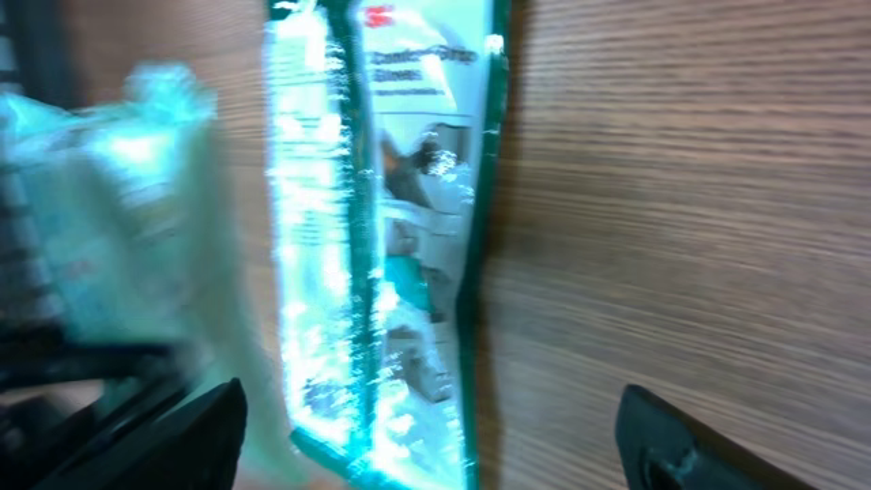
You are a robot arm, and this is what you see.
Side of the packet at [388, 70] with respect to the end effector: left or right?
left
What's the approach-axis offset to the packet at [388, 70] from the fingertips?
0.123 m
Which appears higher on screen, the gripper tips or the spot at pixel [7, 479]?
the gripper tips
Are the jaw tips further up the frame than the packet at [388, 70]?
no
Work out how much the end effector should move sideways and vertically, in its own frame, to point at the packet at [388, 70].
left by 0.018 m and up by 0.061 m
